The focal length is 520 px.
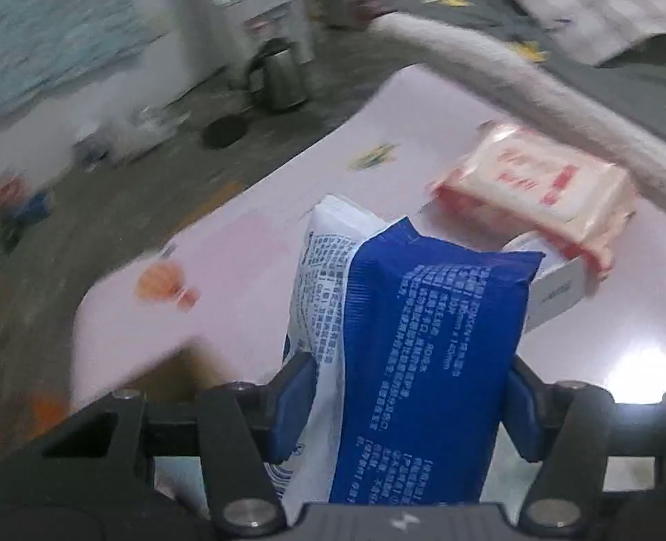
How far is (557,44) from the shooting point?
2.004 ft

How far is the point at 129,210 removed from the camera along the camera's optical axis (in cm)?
146.6

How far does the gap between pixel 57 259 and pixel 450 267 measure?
1548 millimetres

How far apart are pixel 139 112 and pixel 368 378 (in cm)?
176.6

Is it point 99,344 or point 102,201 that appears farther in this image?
point 102,201

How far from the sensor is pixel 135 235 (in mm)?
1387

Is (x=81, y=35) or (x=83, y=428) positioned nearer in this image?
(x=83, y=428)

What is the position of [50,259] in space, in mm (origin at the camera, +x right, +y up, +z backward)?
(-868, 25, -1420)

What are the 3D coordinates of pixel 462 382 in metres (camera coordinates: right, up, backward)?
(0.030, -0.027, -0.118)

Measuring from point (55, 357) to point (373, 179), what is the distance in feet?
3.332

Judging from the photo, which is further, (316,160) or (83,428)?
(316,160)

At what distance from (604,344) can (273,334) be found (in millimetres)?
306

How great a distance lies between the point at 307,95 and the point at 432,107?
1042 mm

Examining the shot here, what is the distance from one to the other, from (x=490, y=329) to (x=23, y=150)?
185.5 cm

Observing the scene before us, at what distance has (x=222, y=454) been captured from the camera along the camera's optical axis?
0.256 feet

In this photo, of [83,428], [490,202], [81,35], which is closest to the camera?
[83,428]

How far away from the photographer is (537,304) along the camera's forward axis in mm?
417

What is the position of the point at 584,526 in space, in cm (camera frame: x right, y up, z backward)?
(3.2, -3.4, -5.6)

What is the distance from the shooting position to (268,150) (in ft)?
4.859

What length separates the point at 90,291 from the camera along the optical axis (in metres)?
0.598

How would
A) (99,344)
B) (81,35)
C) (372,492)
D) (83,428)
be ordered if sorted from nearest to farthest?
(83,428) → (372,492) → (99,344) → (81,35)

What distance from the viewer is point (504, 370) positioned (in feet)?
0.390

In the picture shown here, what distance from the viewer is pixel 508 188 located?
1.532ft
